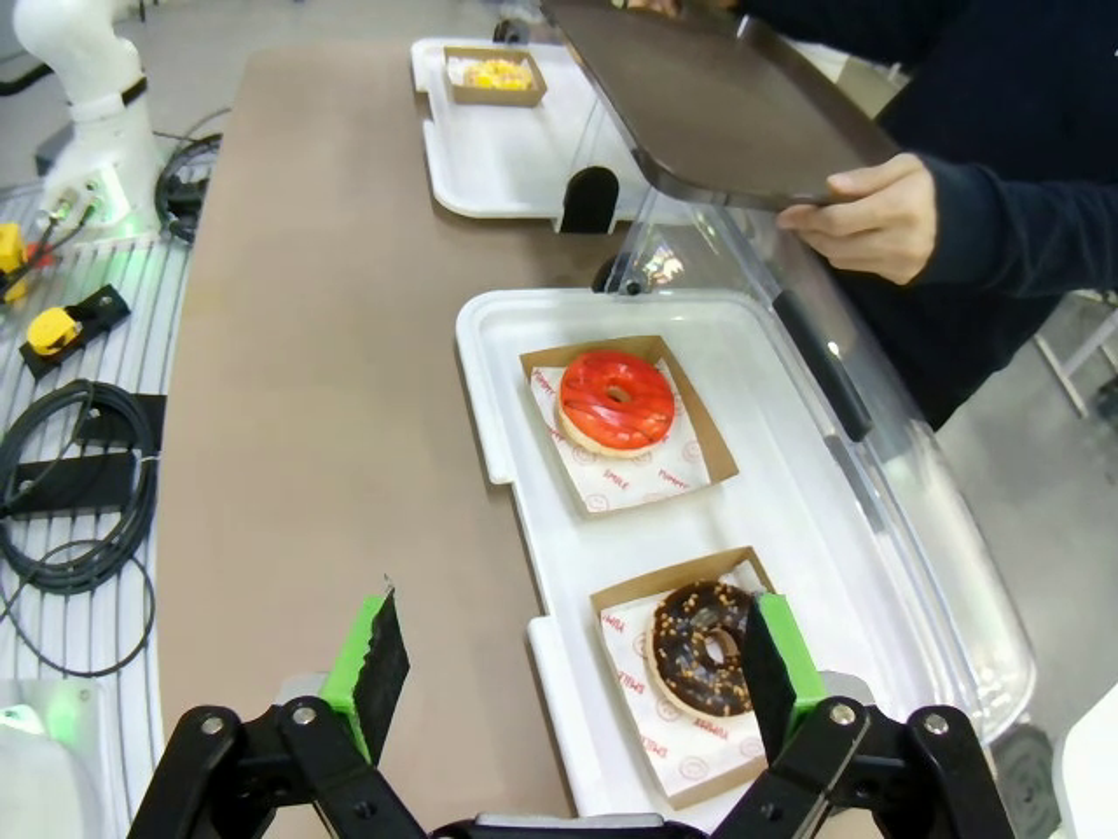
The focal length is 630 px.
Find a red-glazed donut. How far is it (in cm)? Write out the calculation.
Location: (615, 397)
Opposite edges: (558, 404), (673, 404)
Span in the image = 673 - 558 = 115 px
True span: about 9.0 cm
Distance = focal length * true span / span in the image = 630 * 9.0 / 115 = 49.3 cm
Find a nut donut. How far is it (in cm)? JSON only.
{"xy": [704, 612], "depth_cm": 39.1}
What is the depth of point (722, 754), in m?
0.362
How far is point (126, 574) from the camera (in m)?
0.477
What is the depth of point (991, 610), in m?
0.260
